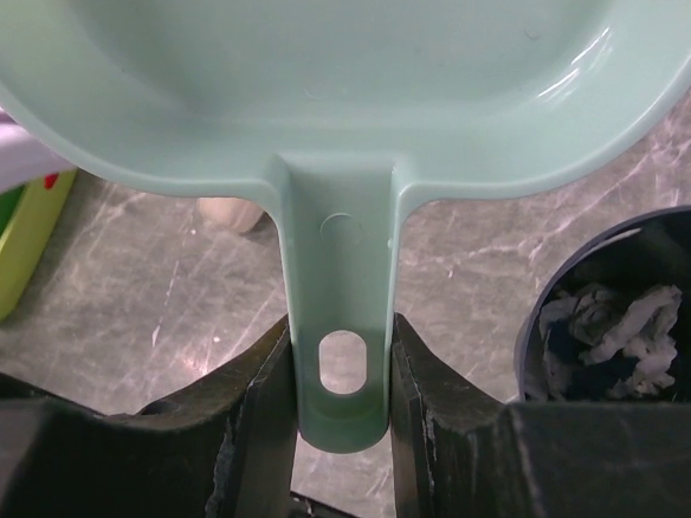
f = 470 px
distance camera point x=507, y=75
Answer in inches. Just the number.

4.4

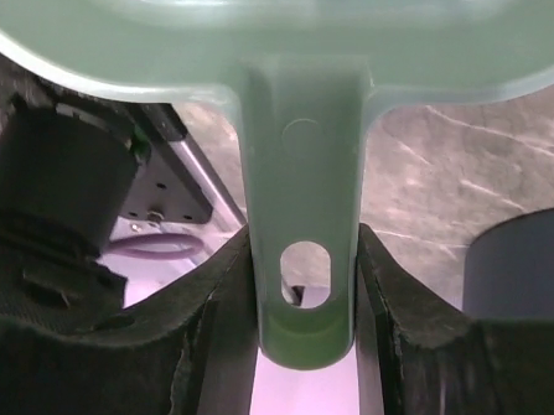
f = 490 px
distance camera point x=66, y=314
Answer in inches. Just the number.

7.3

